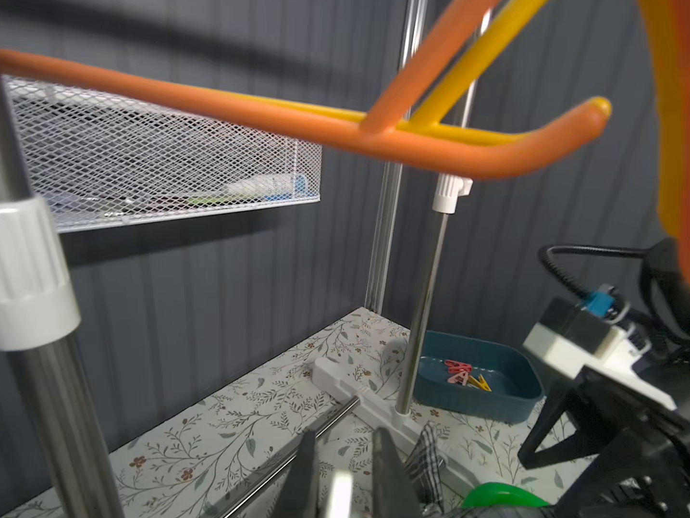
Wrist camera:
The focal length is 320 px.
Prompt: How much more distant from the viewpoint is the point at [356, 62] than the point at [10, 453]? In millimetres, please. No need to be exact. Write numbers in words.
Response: two hundred sixty-one millimetres

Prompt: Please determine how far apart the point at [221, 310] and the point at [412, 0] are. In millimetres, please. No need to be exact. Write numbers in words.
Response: seven hundred thirteen millimetres

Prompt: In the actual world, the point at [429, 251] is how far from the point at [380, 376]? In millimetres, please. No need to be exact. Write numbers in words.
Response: three hundred forty millimetres

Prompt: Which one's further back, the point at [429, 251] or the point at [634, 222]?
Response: the point at [634, 222]

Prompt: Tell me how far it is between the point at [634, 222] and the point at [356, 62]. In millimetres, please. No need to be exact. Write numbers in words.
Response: five hundred sixty-eight millimetres

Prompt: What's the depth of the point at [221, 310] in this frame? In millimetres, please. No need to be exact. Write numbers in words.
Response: five hundred fifty-seven millimetres

